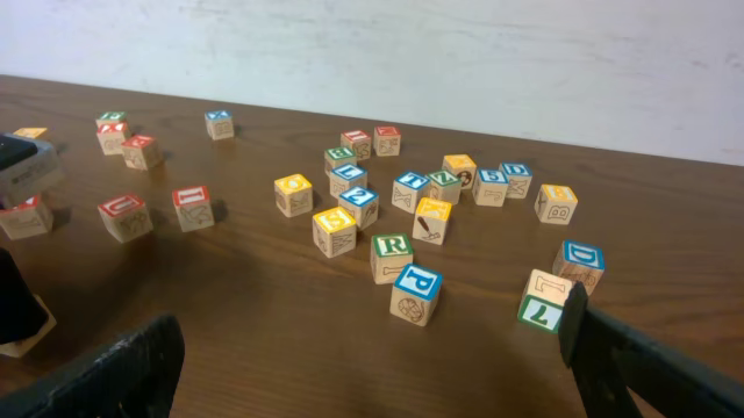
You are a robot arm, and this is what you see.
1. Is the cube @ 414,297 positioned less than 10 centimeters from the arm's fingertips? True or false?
False
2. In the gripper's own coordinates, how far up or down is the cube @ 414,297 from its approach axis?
10.1 centimeters down
